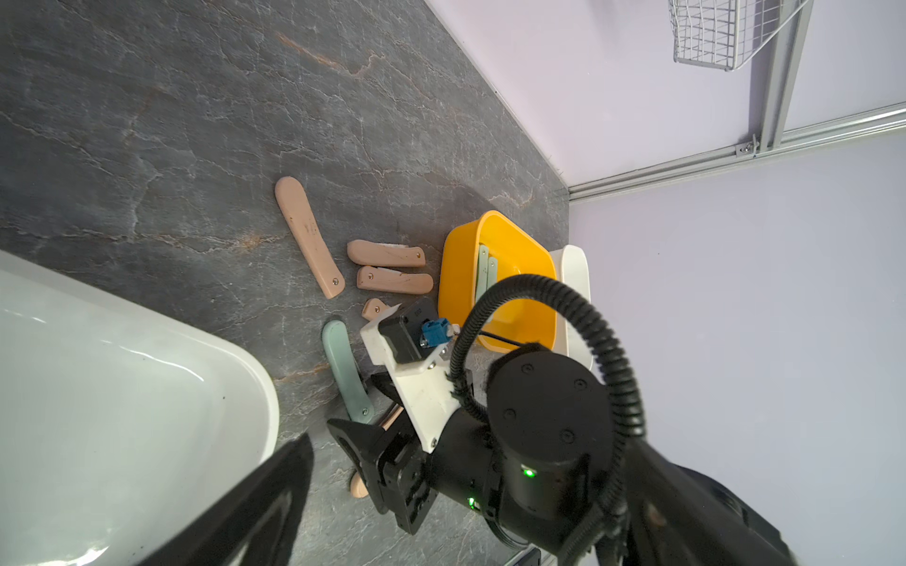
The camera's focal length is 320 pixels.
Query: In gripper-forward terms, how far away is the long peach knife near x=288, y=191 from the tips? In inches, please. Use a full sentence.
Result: Projected onto the approach axis, the distance from the fingertips to the long peach knife near x=288, y=191 comes to 7.7 inches.
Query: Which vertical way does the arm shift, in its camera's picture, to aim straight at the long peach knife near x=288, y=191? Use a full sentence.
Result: In this camera frame, the fingers aim at the long peach knife near x=288, y=191 once they move up.
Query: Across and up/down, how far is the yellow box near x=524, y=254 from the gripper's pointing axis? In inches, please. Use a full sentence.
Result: The sideways and vertical offset from the gripper's axis to the yellow box near x=524, y=254 is 4.3 inches right and 4.4 inches down.
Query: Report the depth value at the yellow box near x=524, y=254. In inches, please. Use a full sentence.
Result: The distance from the camera to the yellow box near x=524, y=254 is 20.3 inches.
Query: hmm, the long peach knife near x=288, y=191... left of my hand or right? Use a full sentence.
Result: The long peach knife near x=288, y=191 is positioned to the gripper's left.
